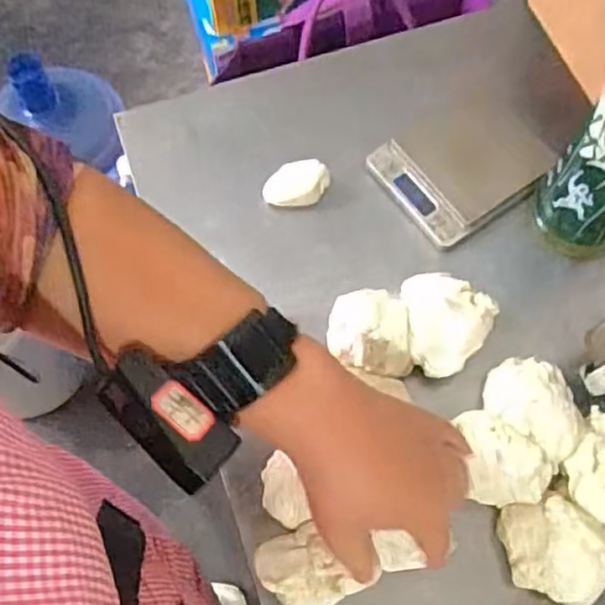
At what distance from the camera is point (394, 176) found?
582 millimetres

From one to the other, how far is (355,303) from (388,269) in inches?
2.87

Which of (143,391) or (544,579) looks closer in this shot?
(143,391)

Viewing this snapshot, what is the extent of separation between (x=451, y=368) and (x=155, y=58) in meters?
1.399

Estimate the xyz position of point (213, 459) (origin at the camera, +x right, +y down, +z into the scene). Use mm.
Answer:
(-42, 75, 313)

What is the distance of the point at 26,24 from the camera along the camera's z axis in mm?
1736

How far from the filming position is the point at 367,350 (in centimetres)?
48.2

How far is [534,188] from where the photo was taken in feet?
1.863

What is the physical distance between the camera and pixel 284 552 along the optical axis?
1.411ft

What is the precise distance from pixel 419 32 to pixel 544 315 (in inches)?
11.23

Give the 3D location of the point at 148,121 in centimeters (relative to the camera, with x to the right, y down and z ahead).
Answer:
(-13.4, -15.3, 61.9)

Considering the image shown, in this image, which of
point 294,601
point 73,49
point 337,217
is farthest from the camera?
point 73,49

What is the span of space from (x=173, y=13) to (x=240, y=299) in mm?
1471

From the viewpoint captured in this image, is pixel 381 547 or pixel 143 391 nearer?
pixel 143 391

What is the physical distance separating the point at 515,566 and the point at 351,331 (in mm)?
200

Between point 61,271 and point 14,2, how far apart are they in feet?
5.542

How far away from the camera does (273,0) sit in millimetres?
926

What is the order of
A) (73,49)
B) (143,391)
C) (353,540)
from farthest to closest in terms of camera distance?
(73,49), (353,540), (143,391)

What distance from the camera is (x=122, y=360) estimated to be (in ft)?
1.052

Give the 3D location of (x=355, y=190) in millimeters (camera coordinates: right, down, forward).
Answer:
(44, -89, 583)

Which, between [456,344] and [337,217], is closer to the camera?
[456,344]

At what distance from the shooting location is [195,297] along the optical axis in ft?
1.113

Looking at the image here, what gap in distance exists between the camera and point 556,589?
1.406 feet
